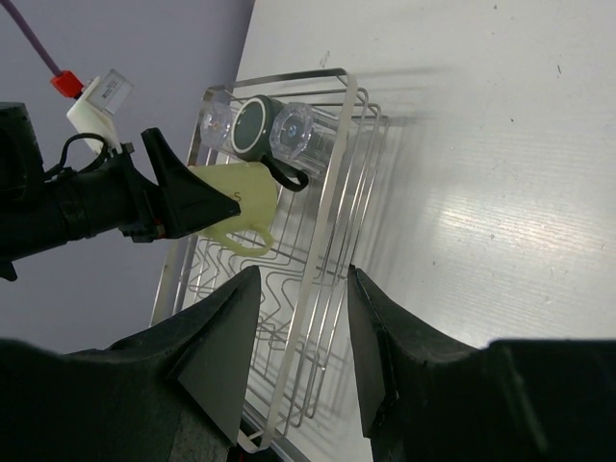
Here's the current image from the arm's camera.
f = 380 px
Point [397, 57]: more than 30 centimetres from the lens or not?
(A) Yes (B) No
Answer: (A)
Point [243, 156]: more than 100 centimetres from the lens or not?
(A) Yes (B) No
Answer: (B)
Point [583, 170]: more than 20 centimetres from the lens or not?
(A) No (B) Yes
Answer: (B)
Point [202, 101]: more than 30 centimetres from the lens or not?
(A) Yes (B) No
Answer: (A)
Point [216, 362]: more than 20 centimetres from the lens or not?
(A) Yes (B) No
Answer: (B)
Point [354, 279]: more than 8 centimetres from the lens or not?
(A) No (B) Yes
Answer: (B)
